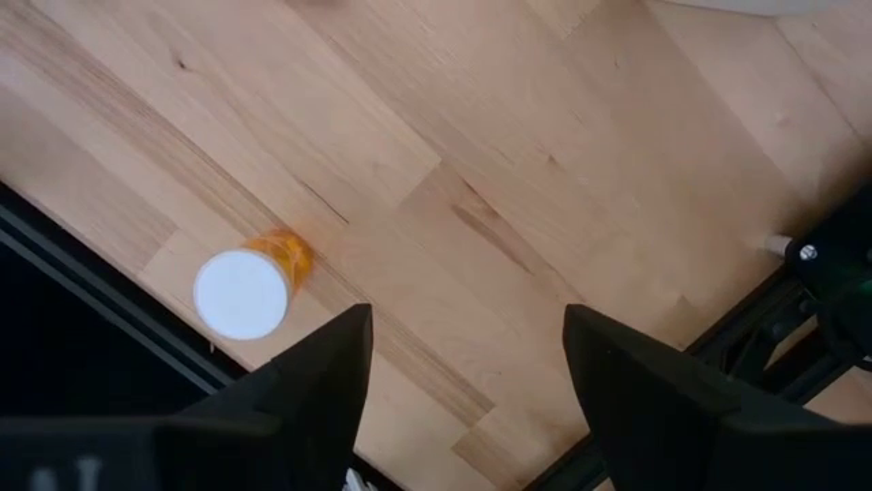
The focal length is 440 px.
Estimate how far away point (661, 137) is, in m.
0.27
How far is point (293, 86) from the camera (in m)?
0.25
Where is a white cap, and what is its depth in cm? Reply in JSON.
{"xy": [240, 285], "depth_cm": 21.1}
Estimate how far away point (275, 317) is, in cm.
21.4
